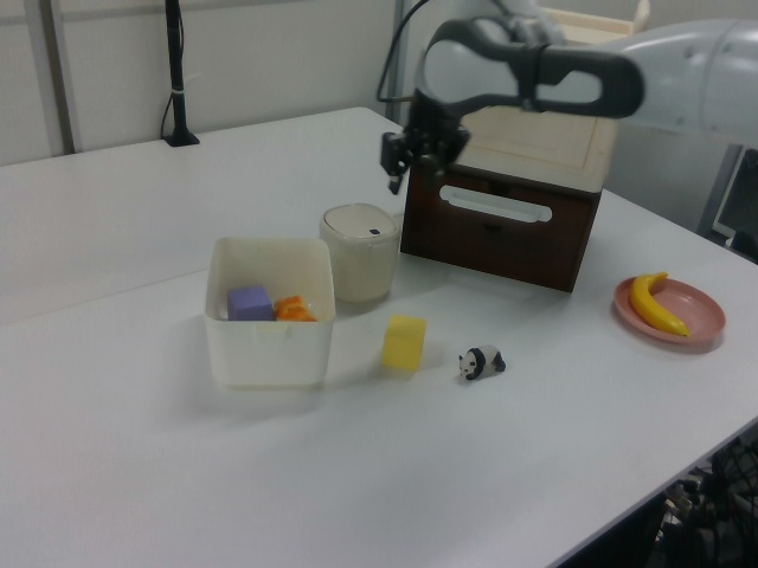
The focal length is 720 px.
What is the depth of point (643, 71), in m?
0.656
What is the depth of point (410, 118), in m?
0.984
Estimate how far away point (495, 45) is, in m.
0.741
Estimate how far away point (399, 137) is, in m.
0.987
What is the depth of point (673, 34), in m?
0.658
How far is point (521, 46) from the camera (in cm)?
72.3
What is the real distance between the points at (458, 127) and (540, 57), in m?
0.281
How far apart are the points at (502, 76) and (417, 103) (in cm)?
23.9
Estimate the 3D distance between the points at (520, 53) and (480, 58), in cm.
4.6
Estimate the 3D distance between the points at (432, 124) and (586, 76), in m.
0.309
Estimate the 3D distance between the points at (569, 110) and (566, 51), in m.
0.056
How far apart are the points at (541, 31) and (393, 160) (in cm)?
27.7
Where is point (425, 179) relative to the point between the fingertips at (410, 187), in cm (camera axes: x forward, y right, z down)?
1.2, 2.4, -1.4
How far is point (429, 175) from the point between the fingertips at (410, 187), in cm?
3.4
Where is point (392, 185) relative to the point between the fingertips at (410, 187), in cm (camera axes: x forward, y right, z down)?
-3.5, -2.7, 0.1
